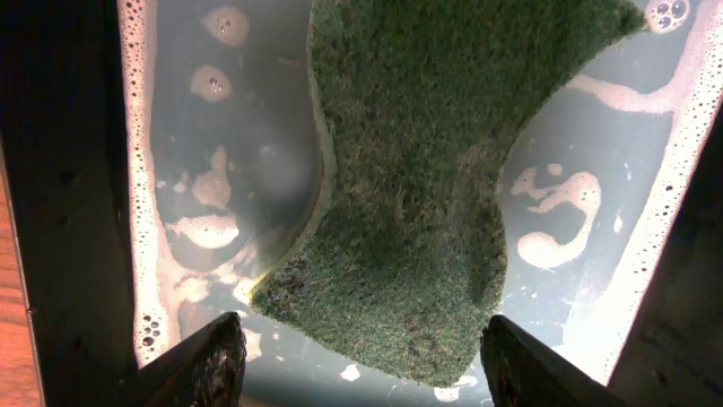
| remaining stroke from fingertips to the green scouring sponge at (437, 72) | 26 millimetres. |
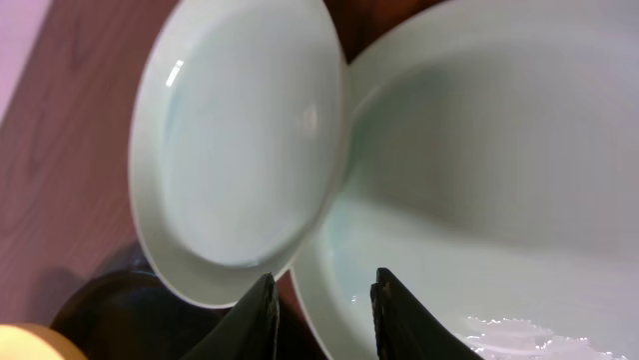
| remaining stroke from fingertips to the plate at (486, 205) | 50 millimetres. |
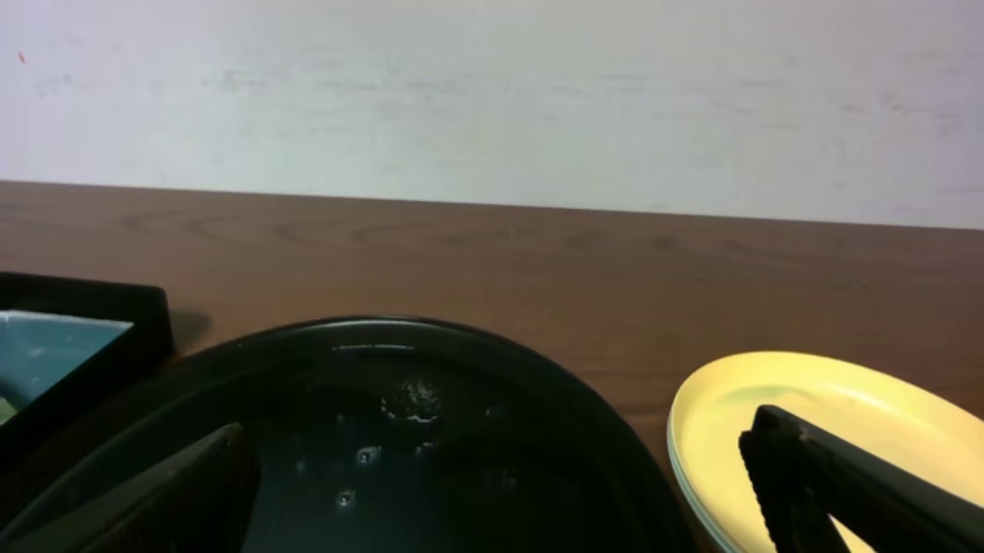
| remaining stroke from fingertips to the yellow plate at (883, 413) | 174 millimetres. |
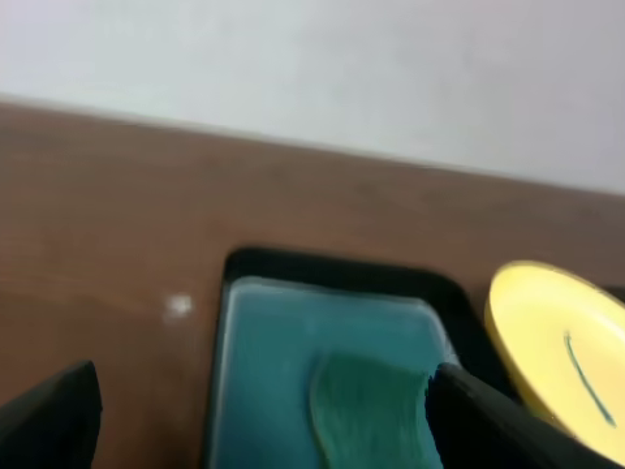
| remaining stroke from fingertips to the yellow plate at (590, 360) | 173 millimetres. |
